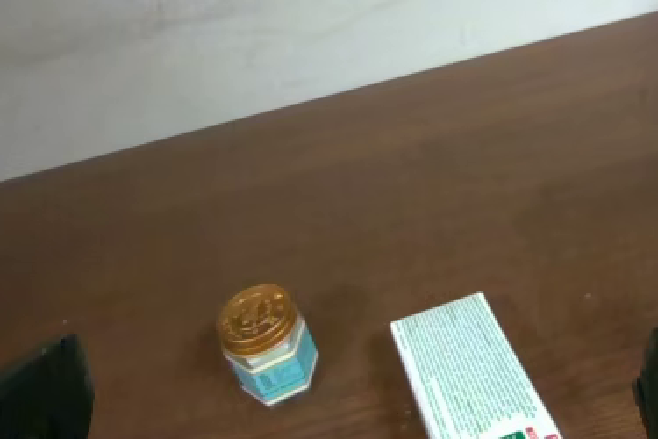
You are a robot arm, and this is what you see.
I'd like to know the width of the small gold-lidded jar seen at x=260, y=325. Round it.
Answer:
4 cm
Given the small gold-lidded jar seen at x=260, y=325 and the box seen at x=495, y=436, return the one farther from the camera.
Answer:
The small gold-lidded jar
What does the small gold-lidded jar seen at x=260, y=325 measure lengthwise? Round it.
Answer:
6 cm
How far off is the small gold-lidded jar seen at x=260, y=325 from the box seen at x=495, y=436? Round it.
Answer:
12 cm
